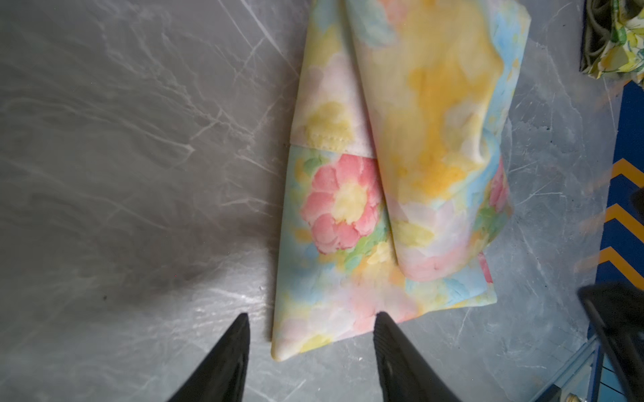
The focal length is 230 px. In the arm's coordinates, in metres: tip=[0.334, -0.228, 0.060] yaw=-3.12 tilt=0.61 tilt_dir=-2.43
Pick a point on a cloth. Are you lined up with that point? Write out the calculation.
Cloth: at (374, 67)
Where the gripper would land if it went straight down: (292, 296)
Error right in the picture ~ 0.027 m
Error up in the picture ~ 0.101 m
Picture right, in the arm's axes = (cos(yaw), sin(yaw)) = (cos(-3.12), sin(-3.12)) = (-1.000, -0.022)
Picture up, in the arm's axes = (-sin(yaw), cos(yaw)) = (0.022, -1.000)
Move = error right * picture right + error up * picture up = 0.027 * (-1.000, -0.022) + 0.101 * (0.022, -1.000) = (-0.025, -0.102) m
New position = tip + move = (0.334, -0.228) + (-0.025, -0.102) = (0.309, -0.330) m
Length of the move = sqrt((-0.025)**2 + (-0.102)**2) = 0.105 m
Lined up (within 0.02 m)? 0.105 >= 0.02, so no
